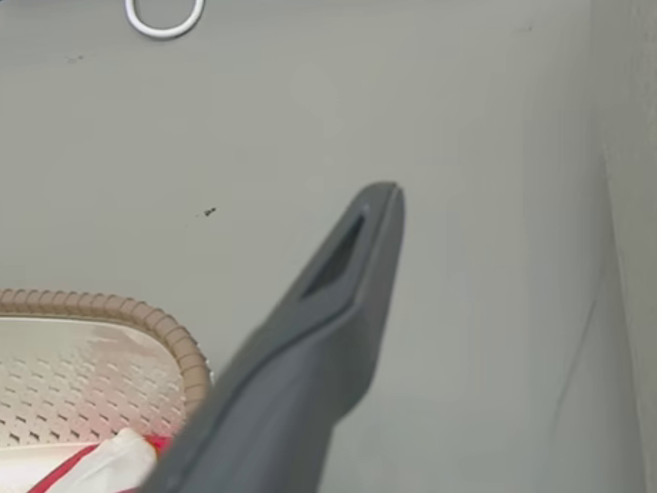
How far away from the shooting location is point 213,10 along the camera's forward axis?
2.307 feet

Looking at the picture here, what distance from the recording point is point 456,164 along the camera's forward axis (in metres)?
0.528

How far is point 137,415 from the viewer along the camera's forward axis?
1.410 feet

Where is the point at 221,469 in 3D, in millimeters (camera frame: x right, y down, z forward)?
(-9, 20, 72)

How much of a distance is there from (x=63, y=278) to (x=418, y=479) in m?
0.301

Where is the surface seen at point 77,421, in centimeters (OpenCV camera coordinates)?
(-13.3, 9.5, 45.1)

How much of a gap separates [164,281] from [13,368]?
14.7 centimetres

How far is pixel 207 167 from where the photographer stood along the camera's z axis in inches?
23.43

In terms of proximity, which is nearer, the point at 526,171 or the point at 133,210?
the point at 526,171

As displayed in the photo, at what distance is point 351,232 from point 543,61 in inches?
20.26

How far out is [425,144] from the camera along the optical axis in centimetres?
54.6

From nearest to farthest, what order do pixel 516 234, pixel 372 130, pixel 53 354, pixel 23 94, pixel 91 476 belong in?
pixel 53 354, pixel 91 476, pixel 516 234, pixel 372 130, pixel 23 94

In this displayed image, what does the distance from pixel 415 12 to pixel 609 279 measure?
12.90 inches

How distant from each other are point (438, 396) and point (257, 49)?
0.372 m

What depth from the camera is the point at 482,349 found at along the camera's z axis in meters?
0.445

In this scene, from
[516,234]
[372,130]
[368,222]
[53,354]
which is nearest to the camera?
[368,222]

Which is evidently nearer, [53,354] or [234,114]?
[53,354]

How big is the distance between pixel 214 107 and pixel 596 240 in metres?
0.343

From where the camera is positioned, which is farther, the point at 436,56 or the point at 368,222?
the point at 436,56

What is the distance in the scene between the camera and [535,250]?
470 millimetres

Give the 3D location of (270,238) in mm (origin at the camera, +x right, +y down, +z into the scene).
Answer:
(-40, -6, 539)

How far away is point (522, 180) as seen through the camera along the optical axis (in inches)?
19.77

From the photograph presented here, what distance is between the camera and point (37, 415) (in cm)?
45.1
